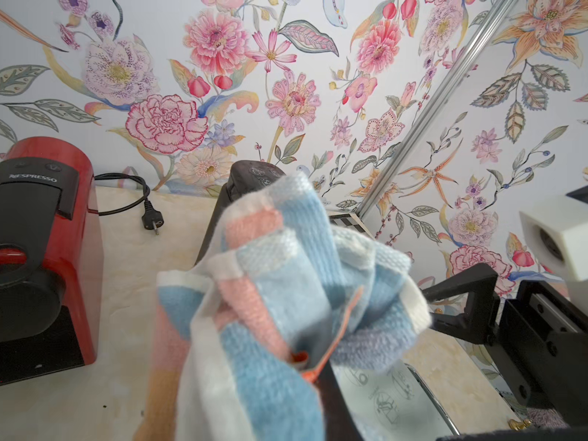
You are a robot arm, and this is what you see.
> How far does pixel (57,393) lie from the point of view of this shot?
28.7 cm
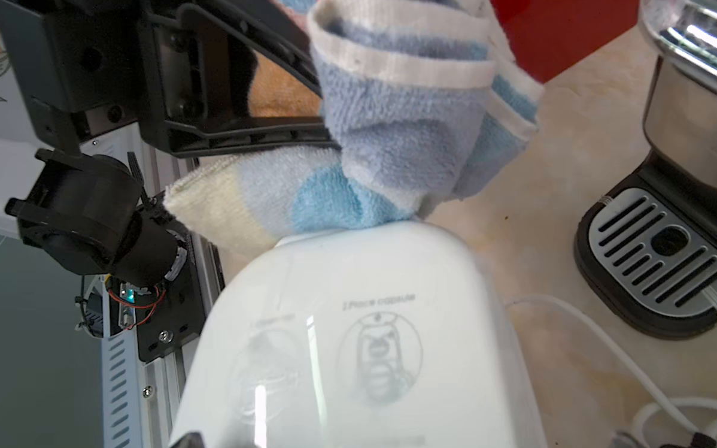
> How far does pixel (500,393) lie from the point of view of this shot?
8.4 cm
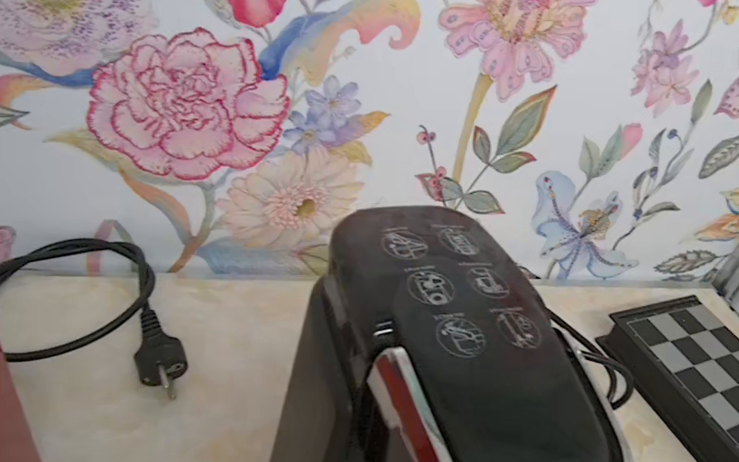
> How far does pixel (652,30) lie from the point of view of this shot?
60.4 cm
